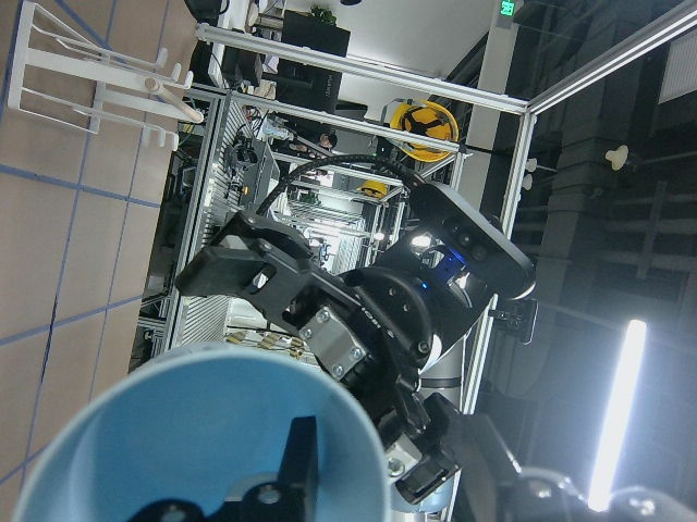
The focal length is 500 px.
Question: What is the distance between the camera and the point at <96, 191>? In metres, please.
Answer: Around 0.918 meters.

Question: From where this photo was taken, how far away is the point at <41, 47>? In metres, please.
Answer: Around 0.662 meters.

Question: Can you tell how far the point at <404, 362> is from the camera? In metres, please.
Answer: Around 0.252 meters.

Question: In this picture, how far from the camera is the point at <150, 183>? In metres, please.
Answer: Around 1.199 meters.

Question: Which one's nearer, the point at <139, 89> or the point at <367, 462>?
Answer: The point at <367, 462>.

